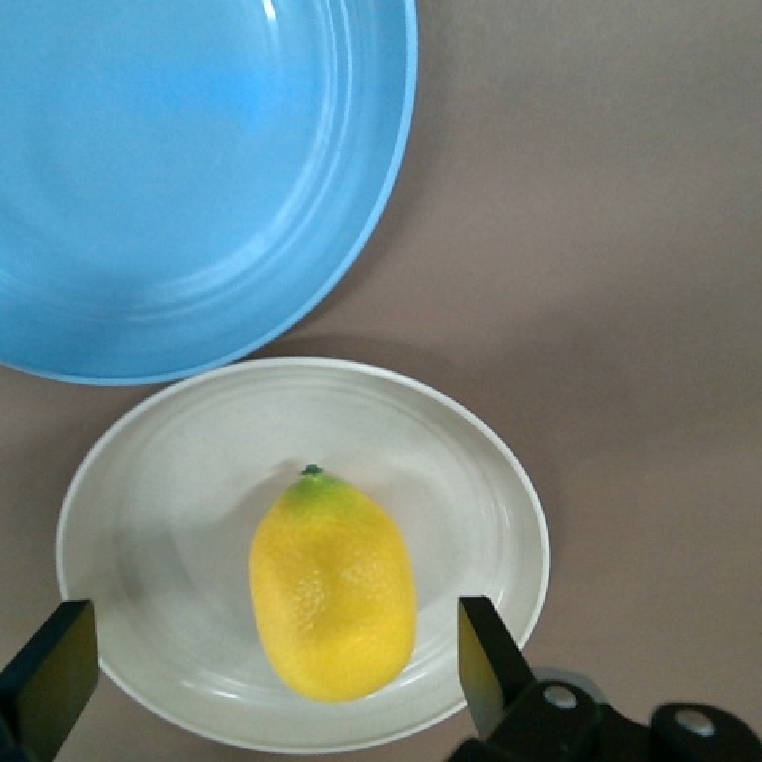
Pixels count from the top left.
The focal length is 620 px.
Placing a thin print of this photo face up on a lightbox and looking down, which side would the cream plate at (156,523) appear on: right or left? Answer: left
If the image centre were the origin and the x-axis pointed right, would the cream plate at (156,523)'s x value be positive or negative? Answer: negative
